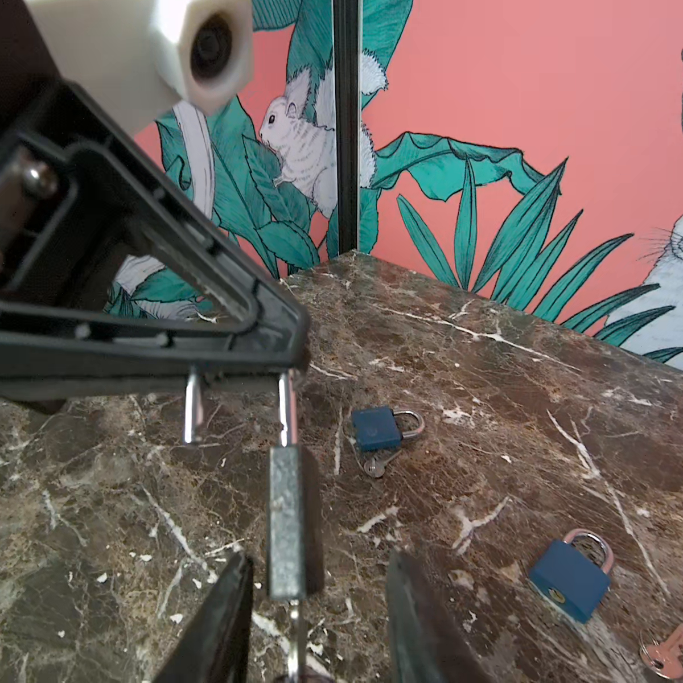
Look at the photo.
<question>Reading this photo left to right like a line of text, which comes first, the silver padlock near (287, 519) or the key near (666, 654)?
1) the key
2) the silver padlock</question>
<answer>2)</answer>
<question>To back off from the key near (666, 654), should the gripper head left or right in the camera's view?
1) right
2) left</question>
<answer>2)</answer>
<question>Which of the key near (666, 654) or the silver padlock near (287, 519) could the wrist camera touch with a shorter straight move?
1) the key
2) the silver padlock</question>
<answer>2)</answer>
